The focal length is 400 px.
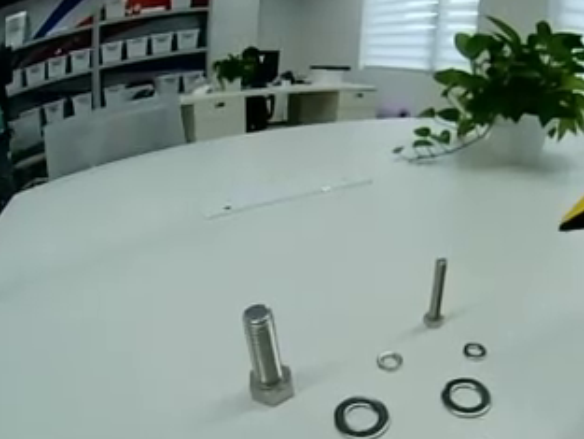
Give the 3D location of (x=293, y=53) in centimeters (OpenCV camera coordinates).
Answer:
(-10.9, -262.3, 592.1)

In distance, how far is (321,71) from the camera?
3893 millimetres

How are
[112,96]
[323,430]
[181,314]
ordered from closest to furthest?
[323,430] < [181,314] < [112,96]

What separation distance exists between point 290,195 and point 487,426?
0.48 metres

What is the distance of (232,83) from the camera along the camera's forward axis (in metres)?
3.58

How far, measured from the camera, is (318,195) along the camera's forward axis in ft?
2.06

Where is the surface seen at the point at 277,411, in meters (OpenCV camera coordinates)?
(-0.015, 0.124, 0.240)

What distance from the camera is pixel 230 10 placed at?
17.406 feet

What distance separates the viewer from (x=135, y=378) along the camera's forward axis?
0.28m

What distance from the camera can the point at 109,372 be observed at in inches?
11.30

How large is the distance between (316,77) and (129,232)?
3.71 metres

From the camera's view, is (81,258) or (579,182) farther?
(579,182)

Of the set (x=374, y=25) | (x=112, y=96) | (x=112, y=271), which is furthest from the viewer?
(x=112, y=96)

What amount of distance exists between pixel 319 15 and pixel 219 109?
313.2 centimetres

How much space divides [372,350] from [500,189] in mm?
500

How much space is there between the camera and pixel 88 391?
0.877ft

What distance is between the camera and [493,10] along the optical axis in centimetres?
256.4

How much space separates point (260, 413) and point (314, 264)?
20.5 cm

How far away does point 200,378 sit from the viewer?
0.28 meters

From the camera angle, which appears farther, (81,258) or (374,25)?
(374,25)

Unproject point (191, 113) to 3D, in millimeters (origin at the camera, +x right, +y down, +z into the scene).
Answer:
(-814, -830, 2956)

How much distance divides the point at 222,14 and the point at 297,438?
6.08 m
